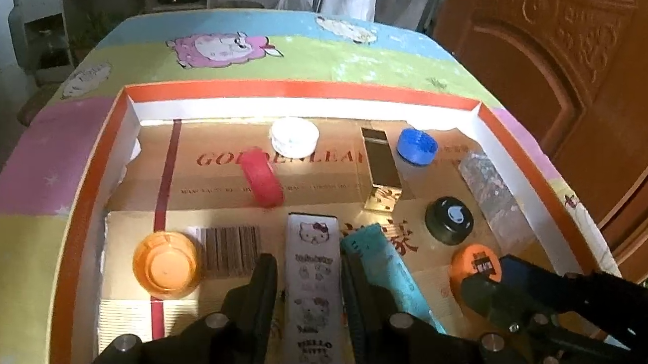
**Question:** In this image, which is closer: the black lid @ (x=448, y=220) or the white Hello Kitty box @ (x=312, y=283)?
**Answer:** white Hello Kitty box

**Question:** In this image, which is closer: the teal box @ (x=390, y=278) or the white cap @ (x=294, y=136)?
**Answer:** teal box

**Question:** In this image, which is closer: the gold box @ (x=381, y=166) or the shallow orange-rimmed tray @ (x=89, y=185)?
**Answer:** shallow orange-rimmed tray

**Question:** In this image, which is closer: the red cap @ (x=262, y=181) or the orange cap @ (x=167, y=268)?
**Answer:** orange cap

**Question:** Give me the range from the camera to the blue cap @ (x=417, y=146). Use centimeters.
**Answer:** 21.7

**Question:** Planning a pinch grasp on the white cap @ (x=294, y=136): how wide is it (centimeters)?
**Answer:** 3.1

